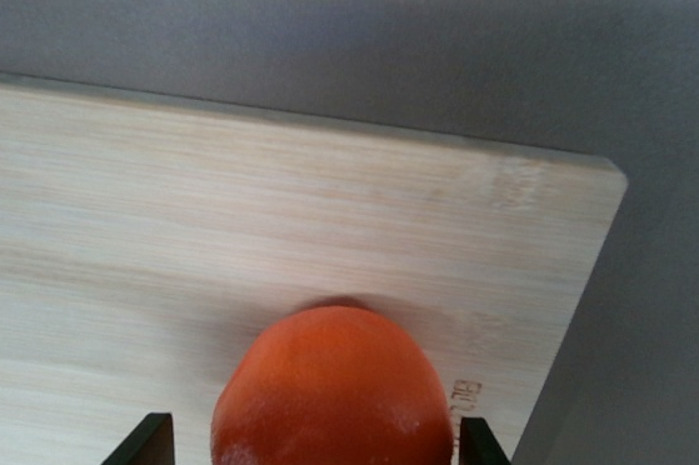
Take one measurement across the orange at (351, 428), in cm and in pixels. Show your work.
Actual span ≈ 6.9 cm
Endpoints: (211, 428), (450, 428)
Span in the image = 450 − 211 = 239 px
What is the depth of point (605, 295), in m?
0.171
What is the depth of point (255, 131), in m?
0.140
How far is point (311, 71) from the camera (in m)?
0.142
